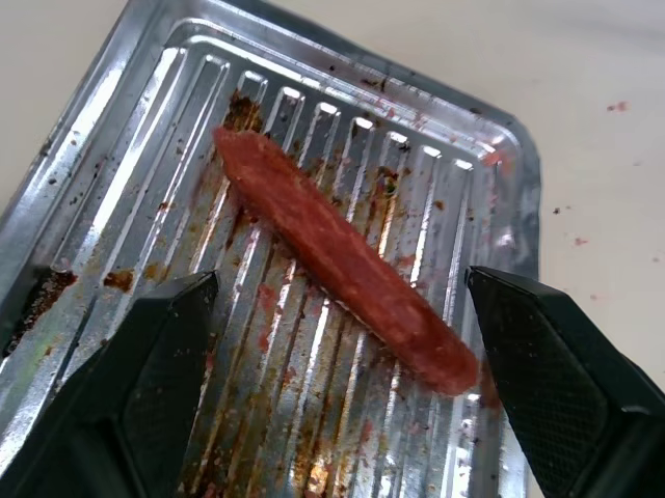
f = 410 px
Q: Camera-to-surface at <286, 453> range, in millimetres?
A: 104
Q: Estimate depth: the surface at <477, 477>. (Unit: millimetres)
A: 112
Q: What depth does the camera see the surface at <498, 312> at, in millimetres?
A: 83
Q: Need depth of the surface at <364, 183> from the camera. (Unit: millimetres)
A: 139
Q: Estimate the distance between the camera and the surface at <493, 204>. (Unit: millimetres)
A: 149
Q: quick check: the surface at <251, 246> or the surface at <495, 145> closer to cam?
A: surface at <251, 246>
